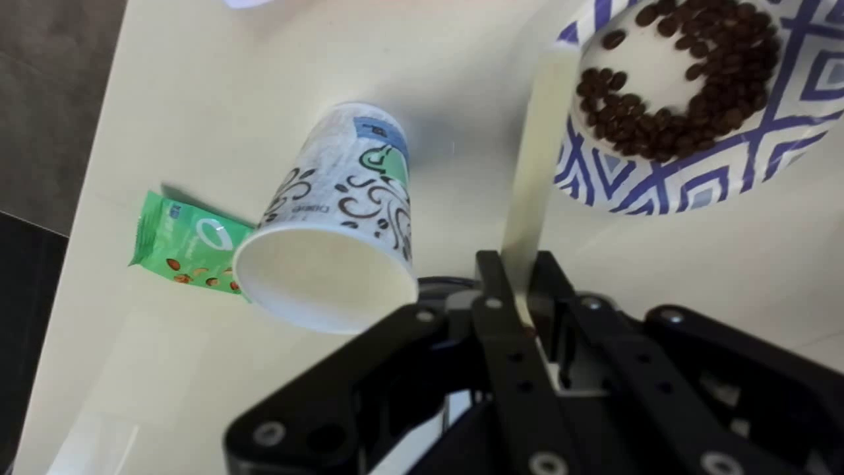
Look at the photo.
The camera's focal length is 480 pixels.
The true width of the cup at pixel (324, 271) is 7.6 cm.
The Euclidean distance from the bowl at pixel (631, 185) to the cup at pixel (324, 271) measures 18.8 cm.
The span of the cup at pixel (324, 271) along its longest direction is 11.9 cm.
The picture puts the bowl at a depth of 29.0 cm.
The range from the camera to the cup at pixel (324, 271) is 26.9 cm.
